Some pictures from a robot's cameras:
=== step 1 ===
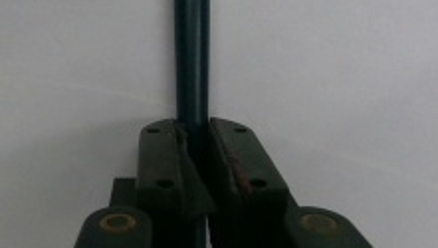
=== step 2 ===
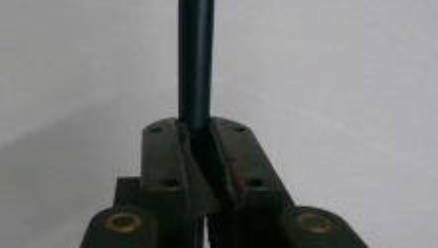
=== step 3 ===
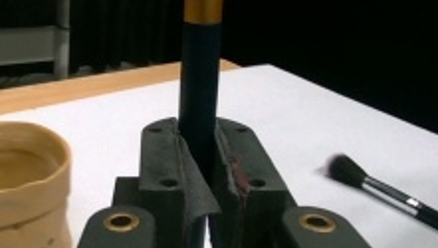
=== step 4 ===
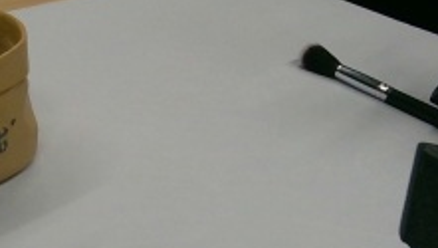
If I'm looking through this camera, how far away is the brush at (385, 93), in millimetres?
374 mm.
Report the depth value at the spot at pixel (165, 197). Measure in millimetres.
239 mm.
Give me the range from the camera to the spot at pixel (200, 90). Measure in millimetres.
342 mm.
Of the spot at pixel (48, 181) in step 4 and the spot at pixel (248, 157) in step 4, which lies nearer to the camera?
The spot at pixel (48, 181) in step 4.
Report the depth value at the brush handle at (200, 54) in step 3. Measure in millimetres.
82 mm.
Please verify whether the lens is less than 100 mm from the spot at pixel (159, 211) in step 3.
Yep.
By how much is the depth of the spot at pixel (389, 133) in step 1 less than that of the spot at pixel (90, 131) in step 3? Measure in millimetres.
274 mm.
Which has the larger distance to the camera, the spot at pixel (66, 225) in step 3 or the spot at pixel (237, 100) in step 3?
The spot at pixel (237, 100) in step 3.
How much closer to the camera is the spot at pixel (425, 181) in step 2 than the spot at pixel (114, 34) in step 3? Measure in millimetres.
2149 mm.
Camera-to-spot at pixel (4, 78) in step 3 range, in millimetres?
1984 mm.
